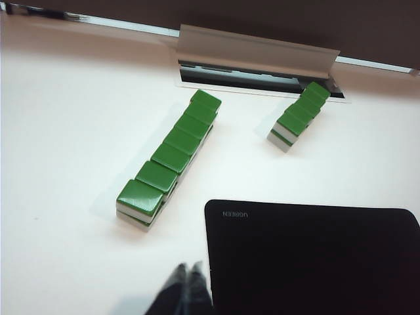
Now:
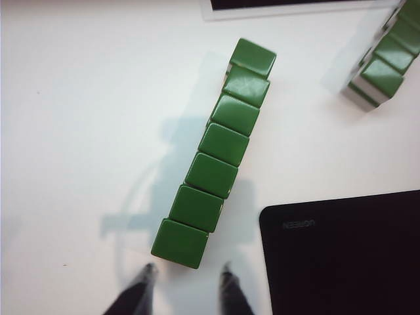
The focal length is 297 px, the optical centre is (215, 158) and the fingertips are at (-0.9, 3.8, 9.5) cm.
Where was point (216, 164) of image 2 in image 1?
[175, 150]
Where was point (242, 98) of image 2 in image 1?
[197, 119]
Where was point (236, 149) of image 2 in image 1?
[190, 144]
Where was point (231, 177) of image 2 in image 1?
[186, 160]
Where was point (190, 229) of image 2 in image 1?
[150, 188]
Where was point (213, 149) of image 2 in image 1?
[174, 142]
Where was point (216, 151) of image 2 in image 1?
[175, 143]
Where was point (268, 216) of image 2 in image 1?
[212, 206]
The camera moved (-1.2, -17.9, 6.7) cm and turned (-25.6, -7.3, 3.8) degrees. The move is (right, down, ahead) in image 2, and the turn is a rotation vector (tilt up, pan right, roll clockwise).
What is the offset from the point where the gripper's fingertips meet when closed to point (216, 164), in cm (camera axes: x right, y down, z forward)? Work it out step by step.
Match in image 1: (175, 150)
Lens distortion: small
Corrected for the turn = (175, 150) rotated by (25.6, 7.3, -3.8) degrees = (206, 8)
Parallax in y = 8 - 164 = -156 px
Pixels from centre = 8 - 158 = -150 px
Depth = (focal length × move down - pixels from centre × move ahead) / parallax = (297 × (-17.9) - (-150) × 6.7) / (-156) = (-5316.3 - (-1005)) / (-156) = -4311.3 / (-156) = 27.6 cm
Right of the camera = (x - centre x) × depth / focal length = (216 - 215) × 27.6 / 297 = 0.1 cm
Down from the camera = (y - centre y) × depth / focal length = (164 - 158) × 27.6 / 297 = 0.6 cm
From the fingertips = (right, down, depth) - fingertips = (0.1, 0.6, 27.6) - (-0.9, 3.8, 9.5) = (1.0, -3.2, 18.1) cm
Between the fingers? no
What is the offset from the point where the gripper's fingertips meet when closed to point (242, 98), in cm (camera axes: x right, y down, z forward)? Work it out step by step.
Match in image 1: (197, 119)
Lens distortion: small
Corrected for the turn = (197, 119) rotated by (25.6, 7.3, -3.8) degrees = (228, -35)
Parallax in y = -35 - 98 = -133 px
Pixels from centre = -35 - 158 = -193 px
Depth = (focal length × move down - pixels from centre × move ahead) / parallax = (297 × (-17.9) - (-193) × 6.7) / (-133) = (-5316.3 - (-1293.1)) / (-133) = -4023.2 / (-133) = 30.2 cm
Right of the camera = (x - centre x) × depth / focal length = (242 - 215) × 30.2 / 297 = 2.7 cm
Down from the camera = (y - centre y) × depth / focal length = (98 - 158) × 30.2 / 297 = -6.1 cm
From the fingertips = (right, down, depth) - fingertips = (2.7, -6.1, 30.2) - (-0.9, 3.8, 9.5) = (3.6, -9.9, 20.7) cm
Between the fingers? no
